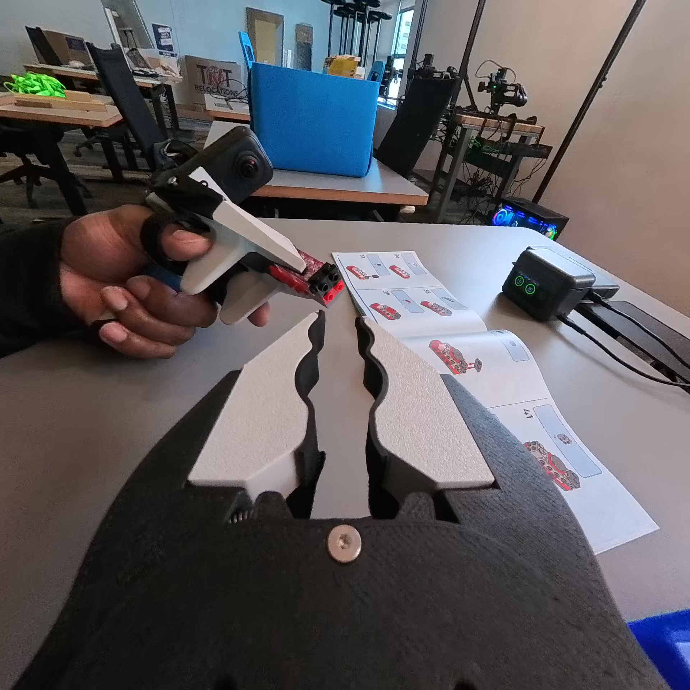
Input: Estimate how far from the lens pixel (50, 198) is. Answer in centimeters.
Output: About 233.0 cm
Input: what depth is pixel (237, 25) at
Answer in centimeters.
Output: About 450.4 cm
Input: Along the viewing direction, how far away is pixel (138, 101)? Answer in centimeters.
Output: About 117.6 cm
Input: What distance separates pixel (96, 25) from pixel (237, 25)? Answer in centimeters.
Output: About 189.8 cm
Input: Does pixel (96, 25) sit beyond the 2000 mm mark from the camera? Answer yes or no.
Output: Yes
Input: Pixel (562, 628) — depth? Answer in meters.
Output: About 0.042 m
